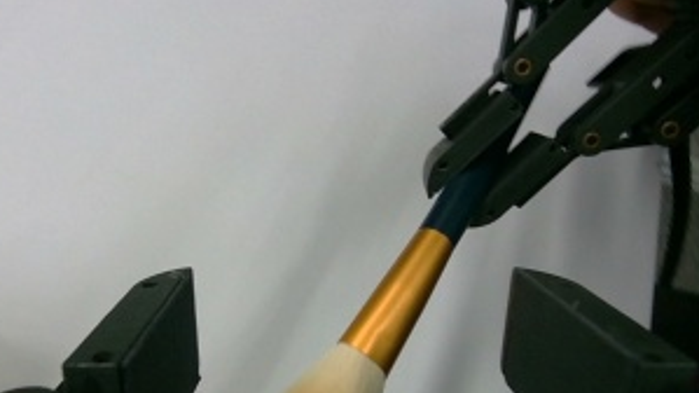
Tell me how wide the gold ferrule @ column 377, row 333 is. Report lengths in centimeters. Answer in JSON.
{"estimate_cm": 1.3}
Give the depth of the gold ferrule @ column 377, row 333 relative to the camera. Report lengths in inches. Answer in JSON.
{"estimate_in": 5.1}
